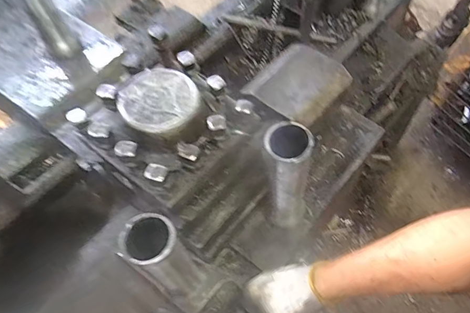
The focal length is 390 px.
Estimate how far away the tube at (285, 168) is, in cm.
48.7
